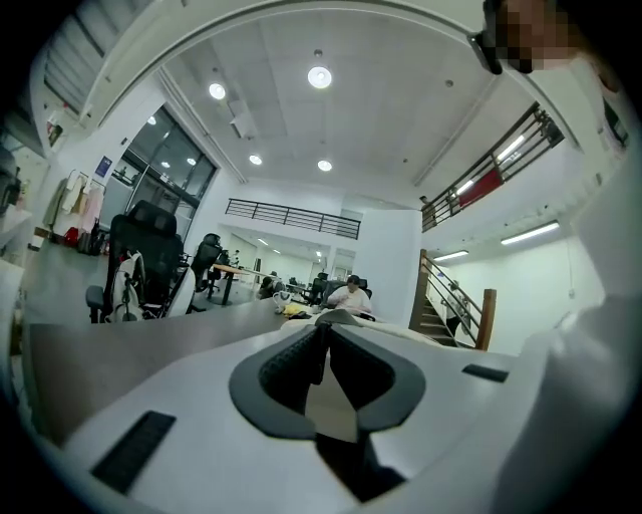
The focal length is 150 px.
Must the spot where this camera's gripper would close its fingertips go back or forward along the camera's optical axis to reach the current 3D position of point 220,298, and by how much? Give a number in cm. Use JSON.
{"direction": "forward", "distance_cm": 291.4}

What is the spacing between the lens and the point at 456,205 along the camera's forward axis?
8.578 feet

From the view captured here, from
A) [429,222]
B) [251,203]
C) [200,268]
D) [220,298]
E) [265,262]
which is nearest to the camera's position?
[200,268]

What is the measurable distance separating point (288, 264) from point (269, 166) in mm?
4997

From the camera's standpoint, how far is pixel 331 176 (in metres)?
6.38

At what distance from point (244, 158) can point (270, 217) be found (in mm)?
2993

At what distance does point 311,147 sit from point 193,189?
4740 millimetres

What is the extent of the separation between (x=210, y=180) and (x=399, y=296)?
286.60 inches

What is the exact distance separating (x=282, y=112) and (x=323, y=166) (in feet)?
7.68

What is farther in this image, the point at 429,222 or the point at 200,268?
the point at 429,222

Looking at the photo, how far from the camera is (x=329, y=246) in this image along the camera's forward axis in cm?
574.5

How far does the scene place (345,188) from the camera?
6201 millimetres

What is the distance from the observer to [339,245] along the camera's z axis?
5.72 m

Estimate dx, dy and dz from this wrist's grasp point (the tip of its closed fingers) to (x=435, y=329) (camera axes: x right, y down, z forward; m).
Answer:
(2.037, 1.348, 2.030)

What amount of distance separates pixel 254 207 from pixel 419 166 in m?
7.01

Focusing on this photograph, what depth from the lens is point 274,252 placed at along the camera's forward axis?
8.09 metres

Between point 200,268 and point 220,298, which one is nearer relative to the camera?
point 200,268

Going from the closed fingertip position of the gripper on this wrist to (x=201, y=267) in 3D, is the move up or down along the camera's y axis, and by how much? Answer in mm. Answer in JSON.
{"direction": "down", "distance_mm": 162}

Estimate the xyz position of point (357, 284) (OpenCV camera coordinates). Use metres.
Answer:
(0.505, 0.461, 2.040)

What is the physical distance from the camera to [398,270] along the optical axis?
177.9cm

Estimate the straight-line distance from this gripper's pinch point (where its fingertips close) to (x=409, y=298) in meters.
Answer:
1.71

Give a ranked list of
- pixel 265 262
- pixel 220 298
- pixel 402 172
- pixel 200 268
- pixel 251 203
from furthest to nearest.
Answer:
pixel 265 262 > pixel 251 203 > pixel 402 172 > pixel 220 298 > pixel 200 268

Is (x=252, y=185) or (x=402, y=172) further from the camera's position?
(x=252, y=185)

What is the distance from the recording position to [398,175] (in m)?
5.53

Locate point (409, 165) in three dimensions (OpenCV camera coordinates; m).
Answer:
(3.442, -3.366, 4.924)

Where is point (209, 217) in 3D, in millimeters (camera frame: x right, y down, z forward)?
(-4489, -1369, 5172)

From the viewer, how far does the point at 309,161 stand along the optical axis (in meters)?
5.74
